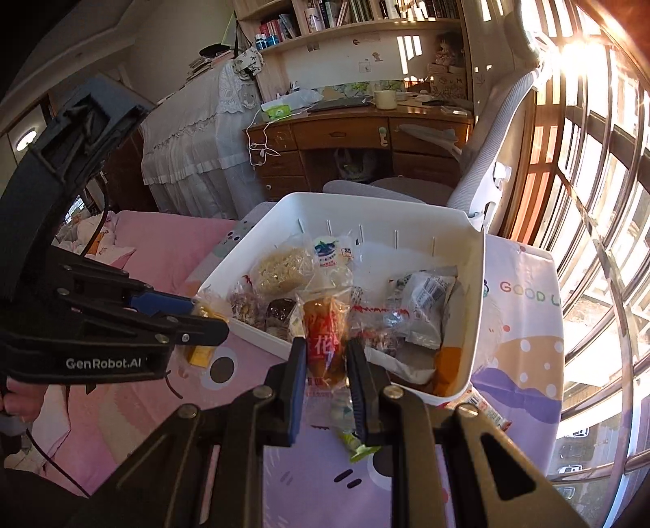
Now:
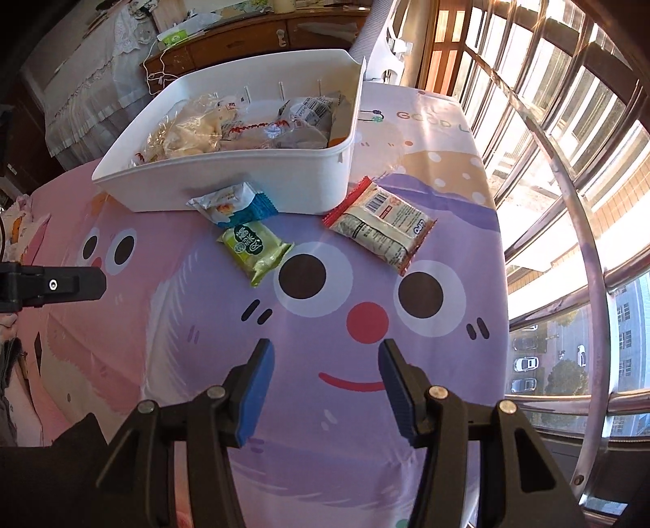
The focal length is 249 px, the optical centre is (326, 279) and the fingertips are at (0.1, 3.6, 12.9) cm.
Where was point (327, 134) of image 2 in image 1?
[439, 326]
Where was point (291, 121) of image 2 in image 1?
[411, 311]
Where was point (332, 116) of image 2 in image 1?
[445, 300]
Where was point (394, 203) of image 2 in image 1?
[482, 408]
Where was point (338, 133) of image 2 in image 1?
[452, 339]
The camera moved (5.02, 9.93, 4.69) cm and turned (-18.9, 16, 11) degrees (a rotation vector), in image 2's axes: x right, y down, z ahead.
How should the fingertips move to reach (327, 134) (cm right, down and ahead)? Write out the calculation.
Match in image 1: (439, 326)
Lens distortion: too large to triangulate
Depth by eye ≈ 22.5 cm
Right of the camera ≈ 0.2 cm
Down from the camera ≈ -15.0 cm
From the fingertips = (right, down, depth) - fingertips = (0.2, -15.0, 22.5) - (0.1, 3.6, 12.9) = (0.1, -18.6, 9.6) cm
If I closed now, would that point be between the fingertips? no
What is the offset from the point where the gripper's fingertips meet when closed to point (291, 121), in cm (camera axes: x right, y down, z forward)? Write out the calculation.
Match in image 1: (411, 311)
Lens distortion: too large to triangulate
Depth by eye ≈ 21.7 cm
Right of the camera ≈ -3.6 cm
Down from the camera ≈ -16.3 cm
From the fingertips = (right, down, depth) - fingertips = (-3.6, -16.3, 21.7) - (0.1, 3.6, 12.9) = (-3.7, -19.9, 8.8) cm
If I closed now, would that point be between the fingertips? no
